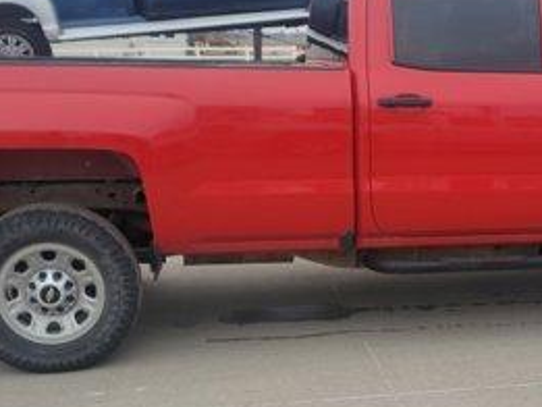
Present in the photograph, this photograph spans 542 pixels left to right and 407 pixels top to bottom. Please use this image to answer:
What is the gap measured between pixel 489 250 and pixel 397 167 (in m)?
0.80

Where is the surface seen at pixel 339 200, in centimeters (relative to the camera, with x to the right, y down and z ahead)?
(35, -2, 514)

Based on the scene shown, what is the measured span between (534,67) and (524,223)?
0.81m

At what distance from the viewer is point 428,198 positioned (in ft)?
17.0

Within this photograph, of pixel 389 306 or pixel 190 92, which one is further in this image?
pixel 389 306

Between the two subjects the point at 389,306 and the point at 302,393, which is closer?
the point at 302,393

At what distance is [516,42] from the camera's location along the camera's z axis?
527 cm

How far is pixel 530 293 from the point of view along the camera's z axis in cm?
632

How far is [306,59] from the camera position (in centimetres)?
627

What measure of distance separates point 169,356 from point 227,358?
0.31m

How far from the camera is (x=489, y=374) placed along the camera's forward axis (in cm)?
484

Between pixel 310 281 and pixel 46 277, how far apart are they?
2184 millimetres

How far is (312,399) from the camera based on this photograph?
4604 mm

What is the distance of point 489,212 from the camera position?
5.26 metres

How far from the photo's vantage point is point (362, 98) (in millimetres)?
5077

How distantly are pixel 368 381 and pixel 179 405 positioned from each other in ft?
2.98

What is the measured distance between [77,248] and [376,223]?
4.89 feet

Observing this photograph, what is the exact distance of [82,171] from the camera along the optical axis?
527 centimetres

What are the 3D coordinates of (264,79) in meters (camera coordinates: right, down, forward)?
(-0.03, -0.60, 5.02)

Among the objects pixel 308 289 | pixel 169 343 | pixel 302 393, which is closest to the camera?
pixel 302 393

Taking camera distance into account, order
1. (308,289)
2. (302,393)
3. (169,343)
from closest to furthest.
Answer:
(302,393) → (169,343) → (308,289)

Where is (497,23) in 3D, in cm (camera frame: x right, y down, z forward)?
(118, -93, 528)

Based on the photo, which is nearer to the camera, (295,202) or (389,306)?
(295,202)
